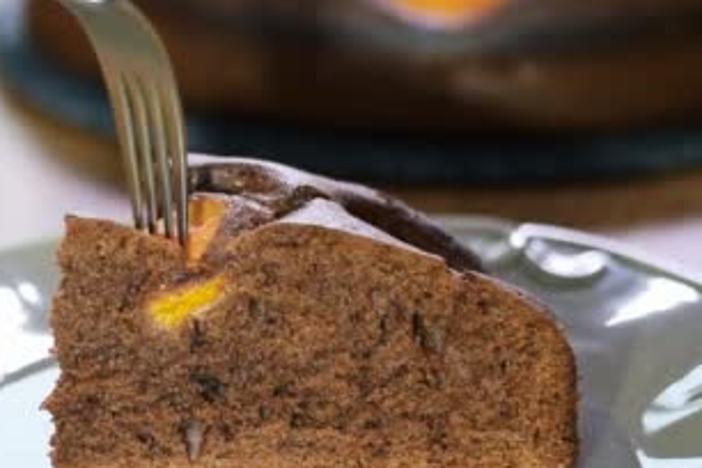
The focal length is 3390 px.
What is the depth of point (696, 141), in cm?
89.8
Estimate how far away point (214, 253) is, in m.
0.700
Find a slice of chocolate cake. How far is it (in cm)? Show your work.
Location: (299, 352)
Opposite edges: (56, 333), (574, 375)
Size in pixels = √((574 − 56)² + (375 − 333)²) = 520 px
Actual size ≈ 10.8 cm
Depth = focal length × actual size / size in pixels = 3390 × 10.8 / 520 = 70.4 cm
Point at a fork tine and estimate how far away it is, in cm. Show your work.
Location: (175, 154)
Opposite edges: (166, 58), (182, 242)
Size in pixels = √((182 − 166)² + (242 − 58)²) = 185 px
Actual size ≈ 3.9 cm
Depth = focal length × actual size / size in pixels = 3390 × 3.9 / 185 = 71.5 cm
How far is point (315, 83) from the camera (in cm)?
89.7
